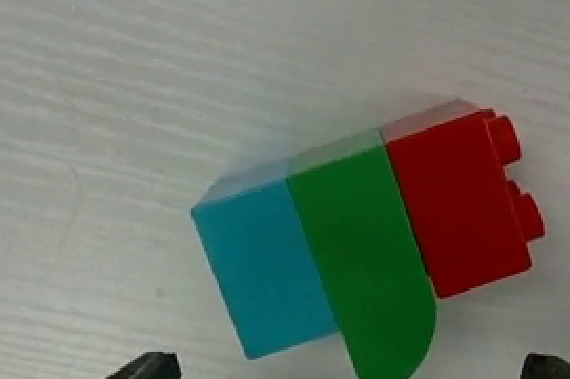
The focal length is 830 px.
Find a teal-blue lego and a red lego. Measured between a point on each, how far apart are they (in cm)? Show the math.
Teal-blue lego: pixel (249, 222), depth ≈ 15.2 cm
Red lego: pixel (472, 217), depth ≈ 15.2 cm
Difference across the image ≈ 4.1 cm
Depth difference = 15.2 − 15.2 = 0.0 cm
Total distance = √(difference across the image² + depth difference²) = √(4.1² + 0.0²) = 4.1 cm
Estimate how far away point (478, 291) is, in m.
0.188
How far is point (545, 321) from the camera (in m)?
0.190
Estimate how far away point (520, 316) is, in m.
0.189
